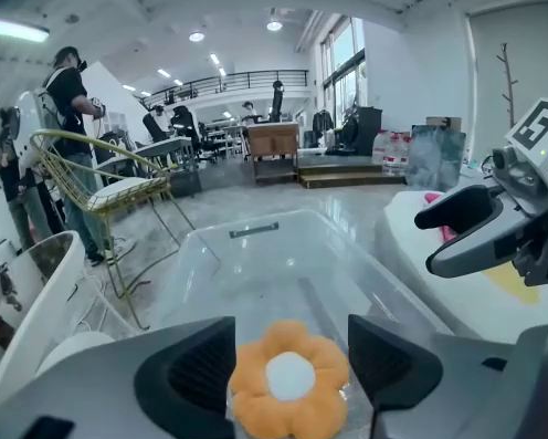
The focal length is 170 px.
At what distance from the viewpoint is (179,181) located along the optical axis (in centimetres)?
234.7

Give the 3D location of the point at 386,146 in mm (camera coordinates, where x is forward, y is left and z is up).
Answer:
(2046, -1604, 1108)

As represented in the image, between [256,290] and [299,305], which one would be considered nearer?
[299,305]

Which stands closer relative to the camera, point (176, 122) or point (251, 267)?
point (251, 267)

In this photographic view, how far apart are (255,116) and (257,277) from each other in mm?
2359

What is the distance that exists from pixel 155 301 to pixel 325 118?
699.1 cm

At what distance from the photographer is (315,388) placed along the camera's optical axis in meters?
0.276

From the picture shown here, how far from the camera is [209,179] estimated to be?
2.547 meters

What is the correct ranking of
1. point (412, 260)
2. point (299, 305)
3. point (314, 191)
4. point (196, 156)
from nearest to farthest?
point (412, 260)
point (299, 305)
point (314, 191)
point (196, 156)

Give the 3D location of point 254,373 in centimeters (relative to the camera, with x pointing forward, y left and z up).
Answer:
(32.5, 5.9, -38.4)

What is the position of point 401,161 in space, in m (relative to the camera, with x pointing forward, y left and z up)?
(1.983, -1.823, 0.881)

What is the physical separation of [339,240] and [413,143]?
231.9 cm

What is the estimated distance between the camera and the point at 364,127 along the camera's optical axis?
2.572 meters

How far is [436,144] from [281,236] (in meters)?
2.168

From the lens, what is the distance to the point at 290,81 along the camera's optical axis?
6.539 metres

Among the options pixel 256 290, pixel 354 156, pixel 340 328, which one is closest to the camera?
pixel 340 328

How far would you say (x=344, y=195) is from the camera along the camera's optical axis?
66.84 inches

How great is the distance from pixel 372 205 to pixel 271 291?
4.101ft

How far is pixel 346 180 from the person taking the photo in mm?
1986

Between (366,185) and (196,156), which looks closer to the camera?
(366,185)

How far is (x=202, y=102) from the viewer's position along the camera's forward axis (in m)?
6.629

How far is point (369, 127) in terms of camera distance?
256.2 cm

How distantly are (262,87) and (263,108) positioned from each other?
954 millimetres
